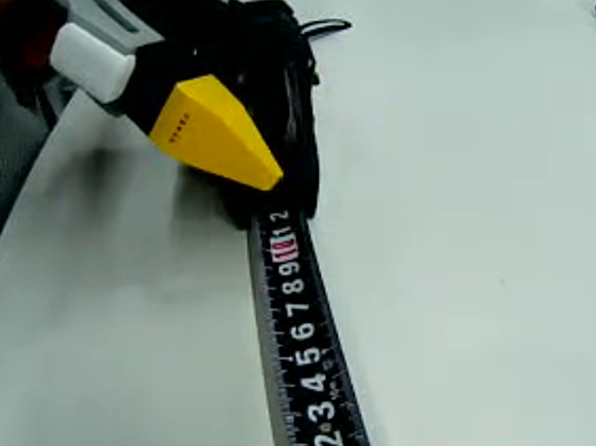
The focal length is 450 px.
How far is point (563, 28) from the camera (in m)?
0.383
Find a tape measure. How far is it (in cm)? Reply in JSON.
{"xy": [315, 409], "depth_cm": 12.9}
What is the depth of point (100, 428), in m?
0.135
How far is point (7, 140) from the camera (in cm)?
24.0
